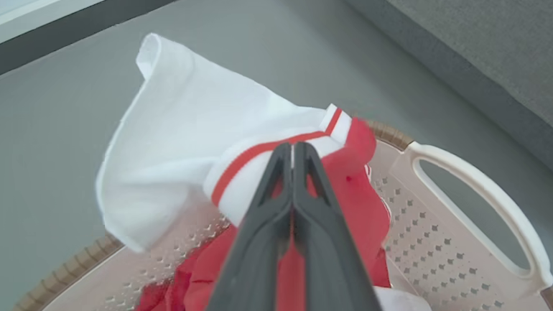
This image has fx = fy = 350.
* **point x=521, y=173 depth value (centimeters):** 38.5
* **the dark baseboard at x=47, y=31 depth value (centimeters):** 43.4
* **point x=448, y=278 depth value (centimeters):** 26.6
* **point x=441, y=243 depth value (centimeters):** 25.8
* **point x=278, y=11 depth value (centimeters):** 49.6
